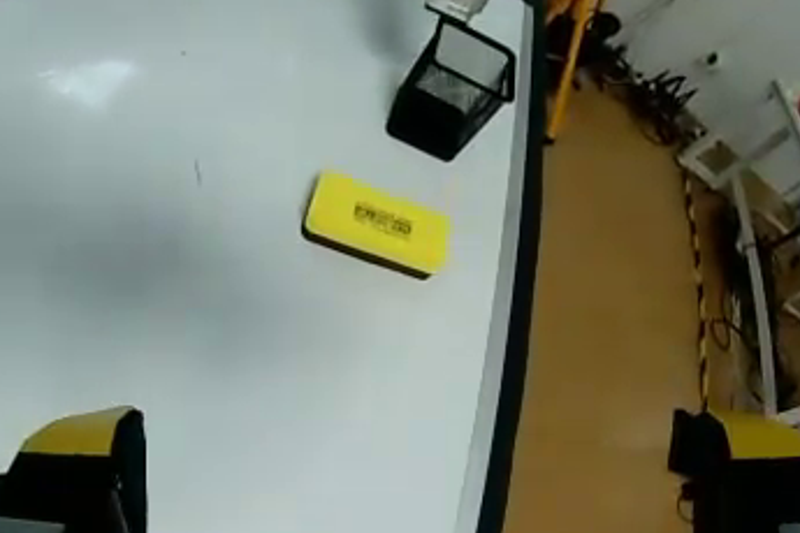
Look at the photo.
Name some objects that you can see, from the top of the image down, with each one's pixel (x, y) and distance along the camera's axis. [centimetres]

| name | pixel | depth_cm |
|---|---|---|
| black mesh pen holder | [462, 75] | 37.6 |
| yellow whiteboard eraser | [351, 216] | 35.1 |

